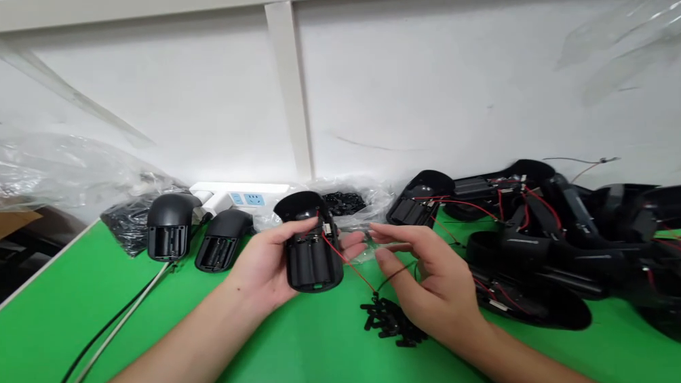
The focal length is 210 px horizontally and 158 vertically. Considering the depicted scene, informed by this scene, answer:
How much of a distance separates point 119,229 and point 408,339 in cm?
44.5

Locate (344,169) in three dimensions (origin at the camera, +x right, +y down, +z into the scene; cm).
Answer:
(0.5, -4.8, 37.8)

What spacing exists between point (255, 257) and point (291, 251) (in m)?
0.04

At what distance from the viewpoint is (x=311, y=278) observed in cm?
18.2

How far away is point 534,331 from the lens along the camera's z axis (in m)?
0.23

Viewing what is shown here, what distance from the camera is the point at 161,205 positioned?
286 millimetres

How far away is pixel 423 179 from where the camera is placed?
14.18 inches

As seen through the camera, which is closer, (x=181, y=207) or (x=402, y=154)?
(x=181, y=207)

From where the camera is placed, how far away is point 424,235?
19.8 cm

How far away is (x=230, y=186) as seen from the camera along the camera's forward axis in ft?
1.22

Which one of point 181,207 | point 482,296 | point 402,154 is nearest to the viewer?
point 482,296

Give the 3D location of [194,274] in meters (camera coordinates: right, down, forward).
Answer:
(-0.221, 0.166, 0.282)

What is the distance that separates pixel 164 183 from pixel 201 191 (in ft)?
0.22

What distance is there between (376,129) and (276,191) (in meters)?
0.20

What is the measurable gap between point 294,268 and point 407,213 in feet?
0.65

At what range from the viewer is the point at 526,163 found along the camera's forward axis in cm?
37.7

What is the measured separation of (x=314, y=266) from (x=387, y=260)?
6.8cm

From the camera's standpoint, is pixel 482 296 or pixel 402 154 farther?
pixel 402 154

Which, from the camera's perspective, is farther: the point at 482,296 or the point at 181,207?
the point at 181,207

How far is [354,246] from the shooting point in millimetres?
218

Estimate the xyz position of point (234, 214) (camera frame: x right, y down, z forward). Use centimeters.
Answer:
(-17.7, 5.0, 33.4)

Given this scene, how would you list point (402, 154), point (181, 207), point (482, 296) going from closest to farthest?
point (482, 296), point (181, 207), point (402, 154)

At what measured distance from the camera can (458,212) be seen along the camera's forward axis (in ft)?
1.20
